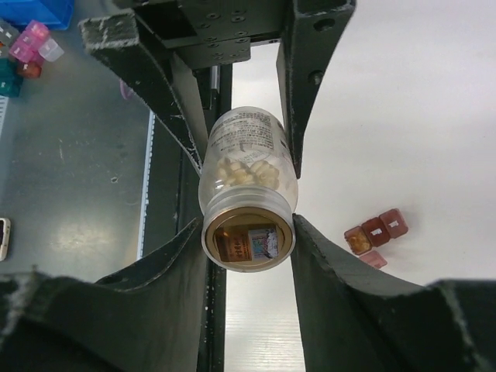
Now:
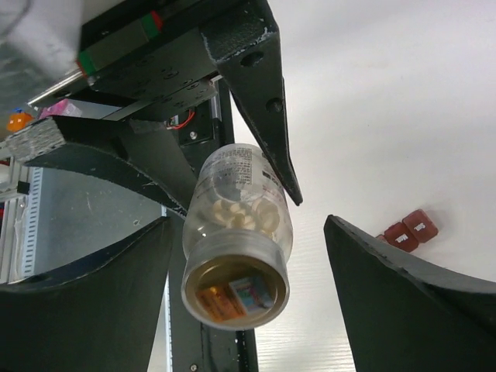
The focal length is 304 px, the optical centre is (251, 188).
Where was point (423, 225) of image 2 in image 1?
[397, 223]
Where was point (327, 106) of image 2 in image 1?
[327, 99]
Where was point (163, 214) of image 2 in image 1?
[146, 174]
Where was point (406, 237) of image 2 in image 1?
[380, 231]
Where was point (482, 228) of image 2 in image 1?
[444, 232]
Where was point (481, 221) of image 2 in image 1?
[445, 226]
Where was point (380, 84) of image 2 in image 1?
[380, 88]
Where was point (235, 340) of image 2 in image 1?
[207, 308]
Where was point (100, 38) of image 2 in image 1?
out of view
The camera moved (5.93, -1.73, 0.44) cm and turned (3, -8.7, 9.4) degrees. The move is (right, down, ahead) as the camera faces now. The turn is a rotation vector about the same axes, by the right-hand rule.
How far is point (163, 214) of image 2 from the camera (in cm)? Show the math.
Match in image 1: (146, 174)
Lens distortion: small
With the camera's turn undone = (146, 174) rotated by (-3, 8.7, -9.4) degrees = (196, 203)
Disparity in x = 196 − 163 = 33 px
Pixels from centre = 196 − 251 = -55 px
Depth = (focal length × move right − pixels from centre × move ahead) / disparity = (304 × 5.93 − (-55) × 0.44) / 33 = (1802.72 − (-24.2)) / 33 = 1826.92 / 33 = 55.4 cm
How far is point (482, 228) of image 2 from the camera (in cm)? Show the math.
Match in image 1: (444, 232)
Lens distortion: small
With the camera's turn undone = (444, 232) rotated by (-3, 8.7, -9.4) degrees = (525, 214)
Disparity in x = 525 − 482 = 43 px
Pixels from centre = 525 − 251 = 274 px
Depth = (focal length × move right − pixels from centre × move ahead) / disparity = (304 × 5.93 − 274 × 0.44) / 43 = (1802.72 − 120.56) / 43 = 1682.16 / 43 = 39.1 cm
